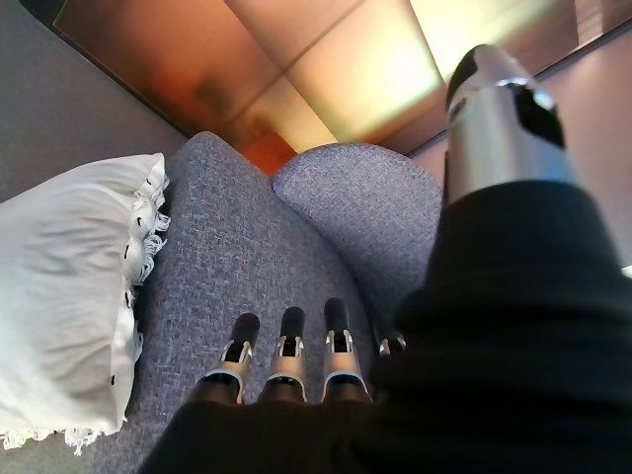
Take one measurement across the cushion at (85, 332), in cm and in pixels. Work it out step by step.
Actual span ≈ 36.5 cm
Opposite edges: (85, 165), (85, 445)
Apparent span = 445 - 165 = 280 px
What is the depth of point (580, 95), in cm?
101.0
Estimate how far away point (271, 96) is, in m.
1.11
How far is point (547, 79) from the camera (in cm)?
109.4
